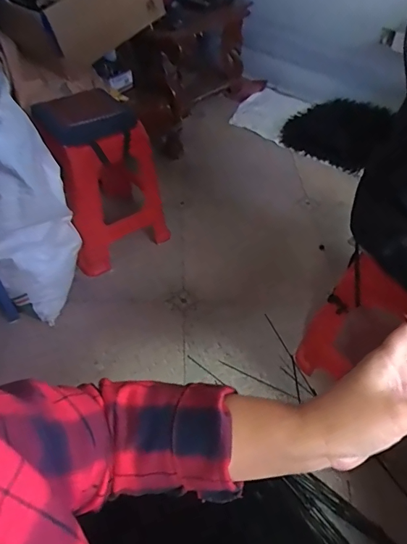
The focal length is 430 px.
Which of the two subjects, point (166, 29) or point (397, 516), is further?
point (166, 29)

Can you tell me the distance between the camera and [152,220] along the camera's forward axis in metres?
1.784

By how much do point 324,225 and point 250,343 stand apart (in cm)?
78.9

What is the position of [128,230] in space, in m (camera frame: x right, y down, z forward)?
(-0.307, -0.171, 1.780)

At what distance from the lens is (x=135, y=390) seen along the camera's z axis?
1.242 feet

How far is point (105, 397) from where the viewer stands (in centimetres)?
37.4

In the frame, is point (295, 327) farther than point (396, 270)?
Yes

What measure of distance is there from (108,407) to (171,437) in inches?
2.34

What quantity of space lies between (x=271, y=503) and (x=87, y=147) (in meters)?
1.217

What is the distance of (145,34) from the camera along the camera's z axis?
228.6 centimetres

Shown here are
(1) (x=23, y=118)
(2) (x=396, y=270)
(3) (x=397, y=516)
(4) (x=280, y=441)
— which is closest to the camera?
(4) (x=280, y=441)

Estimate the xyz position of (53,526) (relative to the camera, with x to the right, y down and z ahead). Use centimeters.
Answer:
(-8.2, 13.9, 23.8)

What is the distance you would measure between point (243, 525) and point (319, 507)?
206 millimetres

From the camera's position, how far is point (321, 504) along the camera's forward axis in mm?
1131

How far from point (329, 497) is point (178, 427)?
99.1 cm

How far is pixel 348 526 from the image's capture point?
44.26 inches

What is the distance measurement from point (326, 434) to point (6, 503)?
20.3 centimetres

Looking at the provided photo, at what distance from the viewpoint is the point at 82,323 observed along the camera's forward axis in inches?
61.92

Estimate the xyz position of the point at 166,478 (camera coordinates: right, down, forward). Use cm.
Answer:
(-3.0, 16.9, 35.7)

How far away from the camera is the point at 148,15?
7.152ft

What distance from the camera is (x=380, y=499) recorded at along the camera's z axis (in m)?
1.162

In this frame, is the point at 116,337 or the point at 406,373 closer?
the point at 406,373

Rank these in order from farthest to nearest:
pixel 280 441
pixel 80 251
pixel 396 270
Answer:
pixel 80 251
pixel 396 270
pixel 280 441
